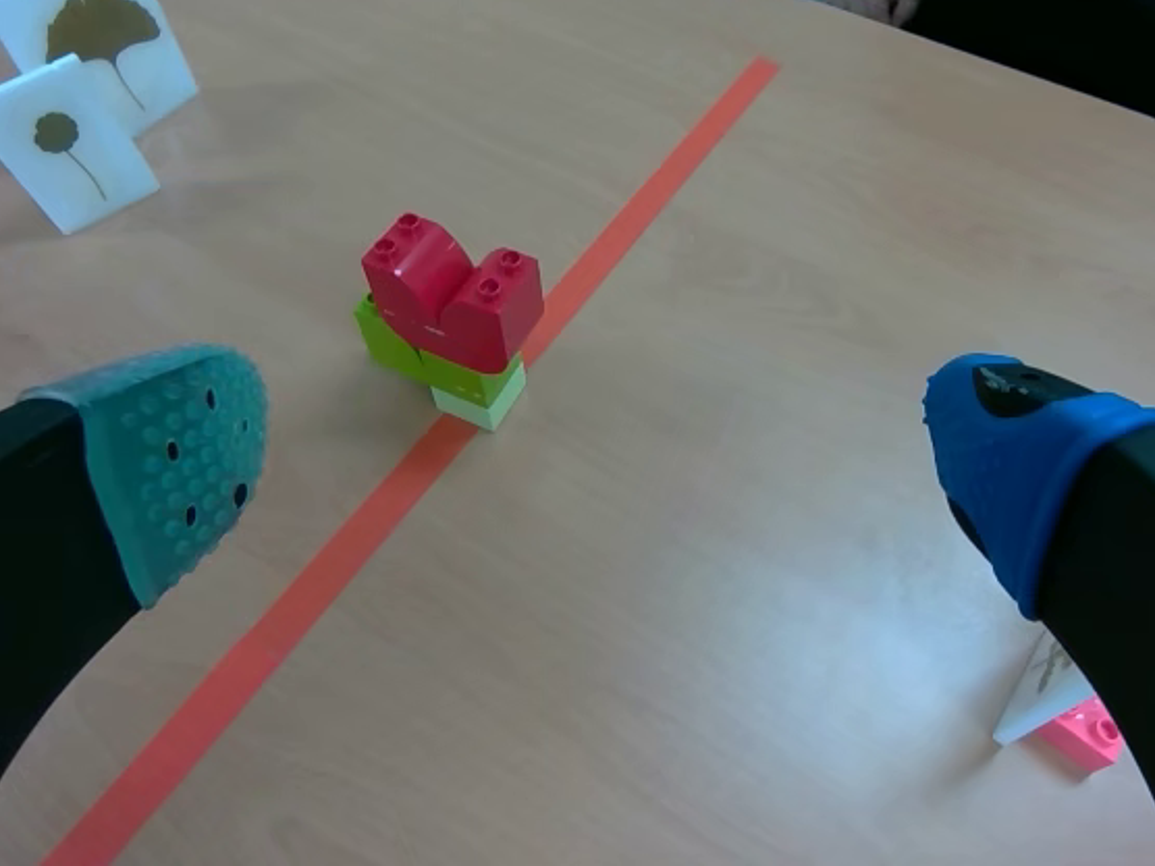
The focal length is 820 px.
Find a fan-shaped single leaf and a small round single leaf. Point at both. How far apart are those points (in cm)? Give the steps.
Fan-shaped single leaf: at (104, 23), depth ≈ 44.9 cm
Small round single leaf: at (55, 131), depth ≈ 41.1 cm
Offset across the image ≈ 7.2 cm
Depth offset = 44.9 - 41.1 = 3.8 cm
Total distance = √(offset across the image² + depth offset²) = √(7.2² + 3.8²) = 8.1 cm
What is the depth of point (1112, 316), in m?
0.46
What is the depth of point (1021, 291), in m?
0.46
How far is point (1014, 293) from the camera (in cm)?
46.2
